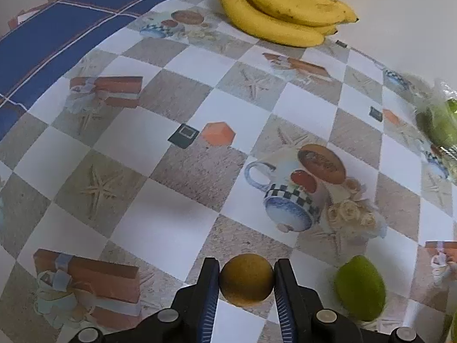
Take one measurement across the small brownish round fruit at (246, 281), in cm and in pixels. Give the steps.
Physical size: about 2.5 cm
Endpoints: (242, 253), (251, 306)
Apparent size = sqrt((251 - 242)^2 + (306 - 253)^2) = 54 px
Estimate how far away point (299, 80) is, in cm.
30.3
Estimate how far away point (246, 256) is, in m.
0.119
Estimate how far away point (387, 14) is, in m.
0.315
